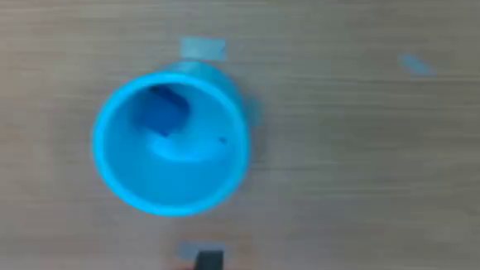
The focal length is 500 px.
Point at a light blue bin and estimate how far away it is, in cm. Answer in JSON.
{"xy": [171, 154], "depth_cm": 39.9}
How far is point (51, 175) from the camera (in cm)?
41.4
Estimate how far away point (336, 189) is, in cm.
41.5
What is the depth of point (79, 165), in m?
0.411
